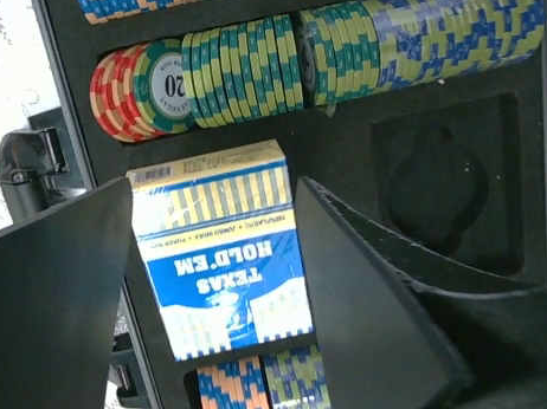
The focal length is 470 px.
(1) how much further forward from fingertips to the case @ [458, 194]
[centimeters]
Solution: ~3.1 cm
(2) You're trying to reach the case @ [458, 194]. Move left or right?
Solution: Right
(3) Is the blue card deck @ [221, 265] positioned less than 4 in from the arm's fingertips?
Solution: Yes
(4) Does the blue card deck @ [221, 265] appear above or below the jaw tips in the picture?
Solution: Below
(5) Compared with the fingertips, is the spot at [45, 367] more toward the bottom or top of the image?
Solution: Bottom
